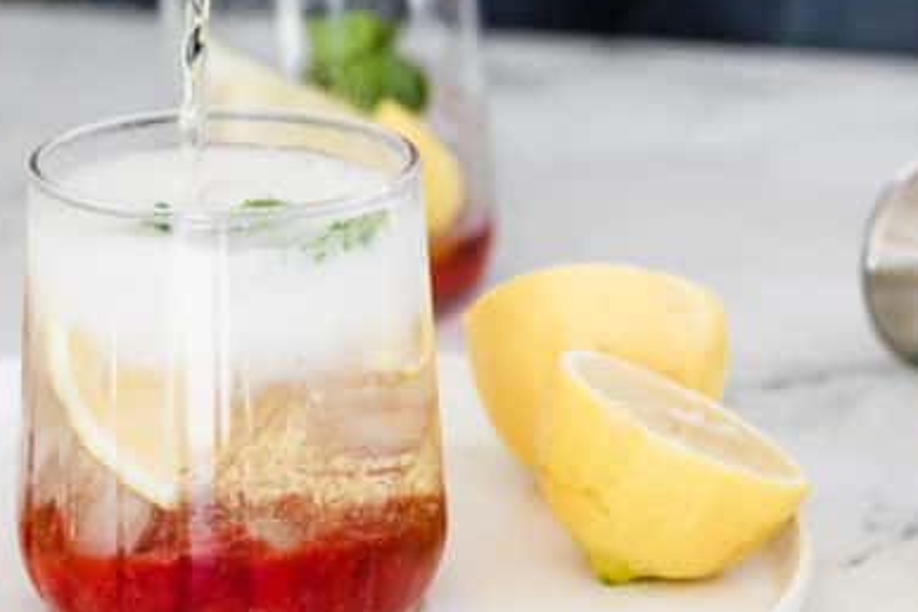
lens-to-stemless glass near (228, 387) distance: 39.6 inches.
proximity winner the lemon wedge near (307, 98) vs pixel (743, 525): Pixel (743, 525).
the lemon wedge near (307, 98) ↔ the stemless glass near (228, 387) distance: 9.5 inches.
